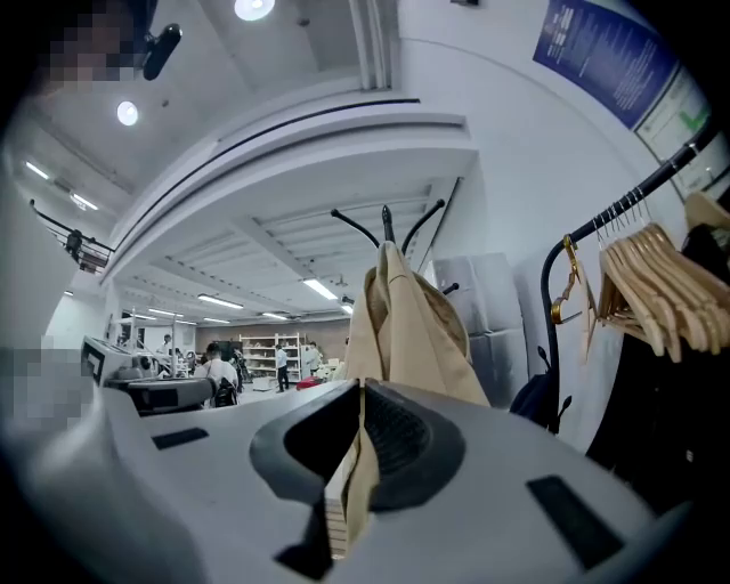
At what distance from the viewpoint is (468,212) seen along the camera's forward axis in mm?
1064

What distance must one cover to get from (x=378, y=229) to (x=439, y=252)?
0.766 meters

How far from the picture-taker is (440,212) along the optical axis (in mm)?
1458

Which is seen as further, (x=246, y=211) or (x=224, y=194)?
(x=246, y=211)

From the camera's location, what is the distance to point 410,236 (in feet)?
1.470

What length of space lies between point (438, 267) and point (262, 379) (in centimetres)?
513.6

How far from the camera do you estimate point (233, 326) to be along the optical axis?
4.500 meters

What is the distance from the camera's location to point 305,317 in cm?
433.0

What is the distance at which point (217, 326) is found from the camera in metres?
4.546

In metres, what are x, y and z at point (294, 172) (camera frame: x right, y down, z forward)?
(-0.435, -0.746, 0.896)

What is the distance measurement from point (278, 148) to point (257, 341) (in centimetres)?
481.5

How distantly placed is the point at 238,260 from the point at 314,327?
8.446ft

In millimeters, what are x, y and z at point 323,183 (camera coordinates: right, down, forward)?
(-278, -733, 1015)

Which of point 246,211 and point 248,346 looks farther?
point 248,346

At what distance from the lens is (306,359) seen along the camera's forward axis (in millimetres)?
4123

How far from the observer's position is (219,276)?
2.739 metres

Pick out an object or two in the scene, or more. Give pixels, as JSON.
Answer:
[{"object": "jacket", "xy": [407, 337]}]

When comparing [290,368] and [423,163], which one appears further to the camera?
[290,368]
